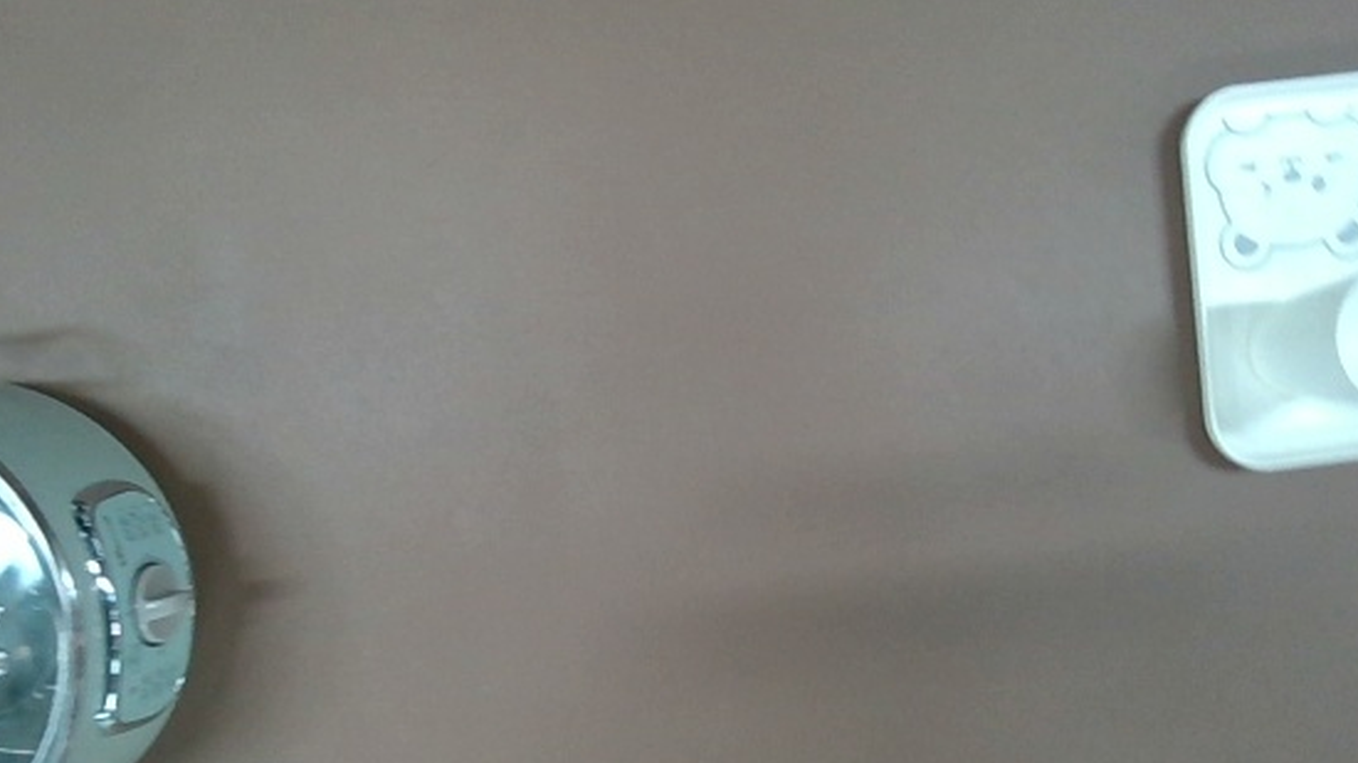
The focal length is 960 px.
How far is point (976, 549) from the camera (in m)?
0.564
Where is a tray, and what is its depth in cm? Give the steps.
Location: (1262, 369)
Opposite edges: (1295, 80), (1295, 467)
Apparent size = 467 - 80 = 387 px
True size ≈ 22.7 cm
Distance from the camera = focal length · true size / apparent size = 960 · 22.7 / 387 = 56.3 cm
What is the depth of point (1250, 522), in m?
0.568
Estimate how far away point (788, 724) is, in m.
0.565
